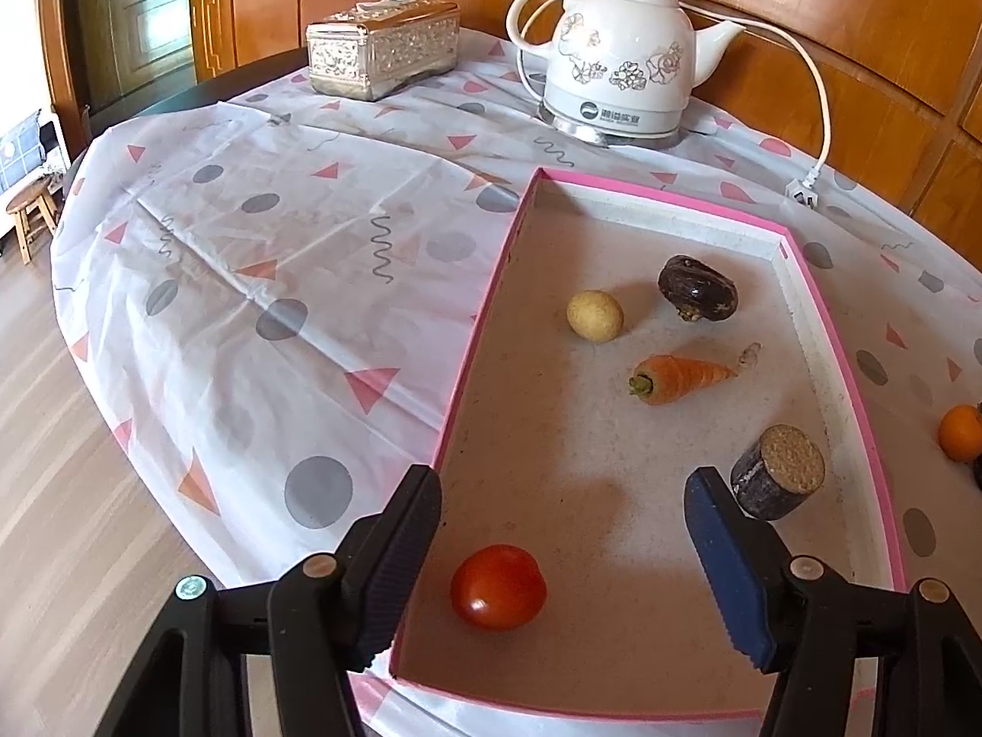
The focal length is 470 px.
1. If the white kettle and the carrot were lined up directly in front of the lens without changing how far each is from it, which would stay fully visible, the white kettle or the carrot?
The carrot
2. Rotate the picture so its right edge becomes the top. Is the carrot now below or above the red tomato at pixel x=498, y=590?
Above
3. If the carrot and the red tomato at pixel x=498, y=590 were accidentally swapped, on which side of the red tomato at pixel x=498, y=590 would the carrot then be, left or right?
Left
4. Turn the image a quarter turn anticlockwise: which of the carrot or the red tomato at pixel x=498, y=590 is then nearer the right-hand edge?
The red tomato
